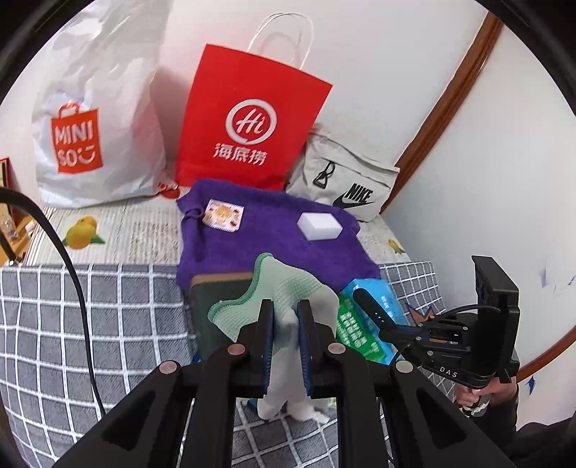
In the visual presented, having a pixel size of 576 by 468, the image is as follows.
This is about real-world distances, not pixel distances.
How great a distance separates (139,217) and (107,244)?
75mm

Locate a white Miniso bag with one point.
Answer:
(97, 119)

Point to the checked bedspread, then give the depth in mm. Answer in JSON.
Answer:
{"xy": [108, 324], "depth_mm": 186}

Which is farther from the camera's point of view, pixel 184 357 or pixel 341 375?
pixel 184 357

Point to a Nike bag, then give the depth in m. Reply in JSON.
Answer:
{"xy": [346, 180], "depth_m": 0.482}

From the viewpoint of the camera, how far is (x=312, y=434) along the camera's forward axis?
200 mm

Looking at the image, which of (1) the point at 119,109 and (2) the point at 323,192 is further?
(2) the point at 323,192

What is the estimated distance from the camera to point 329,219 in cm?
46.1

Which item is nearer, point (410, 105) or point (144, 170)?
point (144, 170)

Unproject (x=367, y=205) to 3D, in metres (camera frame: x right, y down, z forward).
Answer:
(0.226, -0.120, 0.560)

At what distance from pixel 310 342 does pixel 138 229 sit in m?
0.327

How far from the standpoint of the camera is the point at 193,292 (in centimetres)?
21.7

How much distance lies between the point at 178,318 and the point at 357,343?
0.245 meters

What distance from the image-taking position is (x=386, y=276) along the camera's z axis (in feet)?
1.536

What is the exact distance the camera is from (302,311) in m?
0.108

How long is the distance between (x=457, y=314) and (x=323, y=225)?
0.297 meters

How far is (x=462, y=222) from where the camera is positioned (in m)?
0.563

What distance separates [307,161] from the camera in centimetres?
45.8

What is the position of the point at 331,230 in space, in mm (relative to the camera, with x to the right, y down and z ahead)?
(97, -40, 446)

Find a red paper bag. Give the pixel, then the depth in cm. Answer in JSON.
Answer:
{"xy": [248, 119], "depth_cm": 32.3}

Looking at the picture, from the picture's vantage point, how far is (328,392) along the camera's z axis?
63 millimetres

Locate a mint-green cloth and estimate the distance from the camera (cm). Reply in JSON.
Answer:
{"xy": [277, 284], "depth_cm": 12.4}
